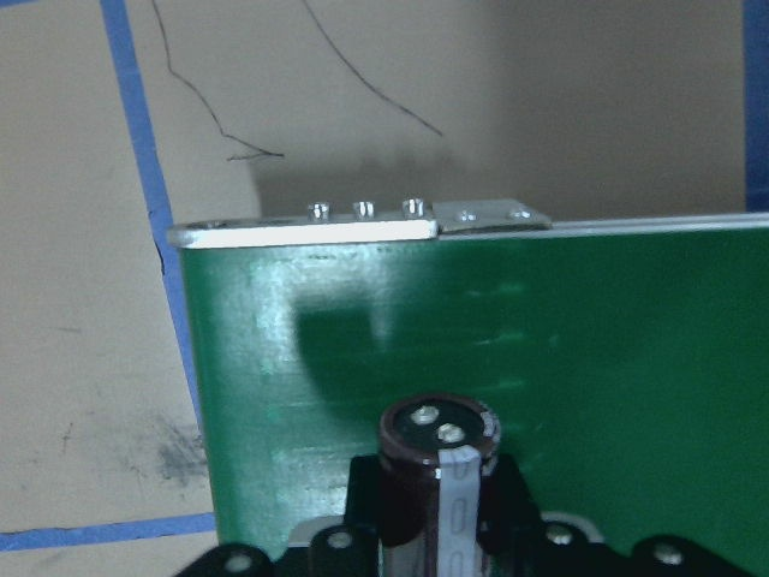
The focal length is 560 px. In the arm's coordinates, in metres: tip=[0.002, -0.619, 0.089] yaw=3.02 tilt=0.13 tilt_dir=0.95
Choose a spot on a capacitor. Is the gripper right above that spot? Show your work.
Capacitor: pixel (439, 438)
Where the gripper would land: (430, 490)
Error right in the picture: about 0.002 m
Error up in the picture: about 0.024 m
Picture right, in the arm's axes = (cos(yaw), sin(yaw)) = (cos(3.02), sin(3.02)) = (-0.993, 0.121)
Picture up, in the arm's axes = (-sin(yaw), cos(yaw)) = (-0.121, -0.993)
Move = error right * picture right + error up * picture up = 0.002 * (-0.993, 0.121) + 0.024 * (-0.121, -0.993) = (-0.005, -0.024) m
New position = tip + move = (0.002, -0.619) + (-0.005, -0.024) = (-0.003, -0.643) m
Distance to move = sqrt((-0.005)^2 + (-0.024)^2) = 0.025 m
Lined up (within 0.02 m)? 0.025 >= 0.02, so no
